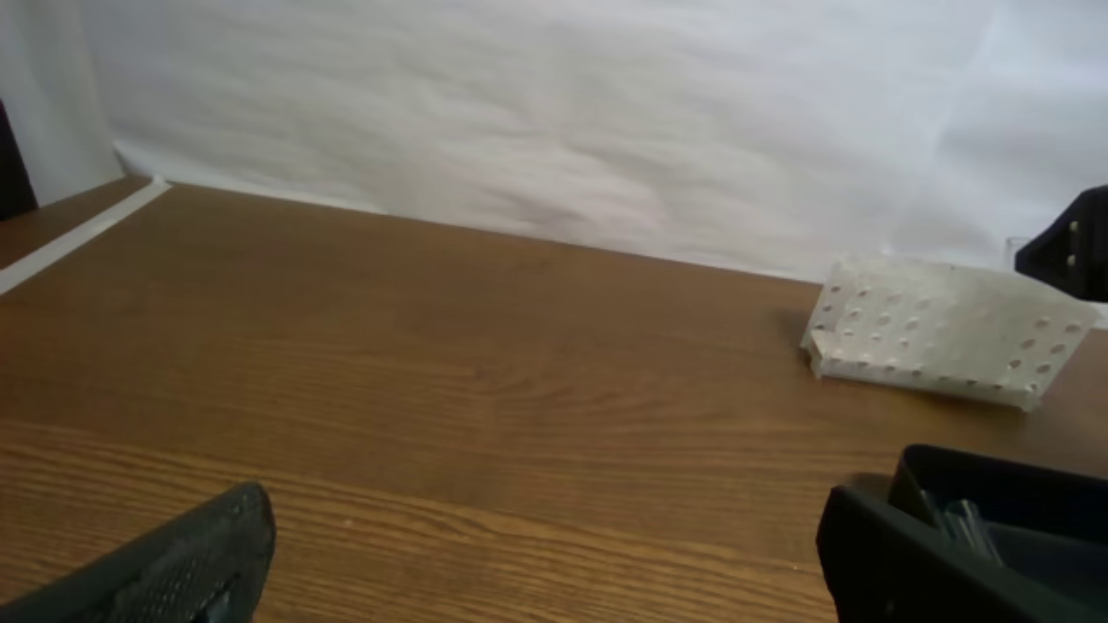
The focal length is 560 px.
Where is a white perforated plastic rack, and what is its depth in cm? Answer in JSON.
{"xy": [932, 327], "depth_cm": 43.0}
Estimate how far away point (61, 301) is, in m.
0.431
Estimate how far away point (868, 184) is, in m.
0.563
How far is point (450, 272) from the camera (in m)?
0.543
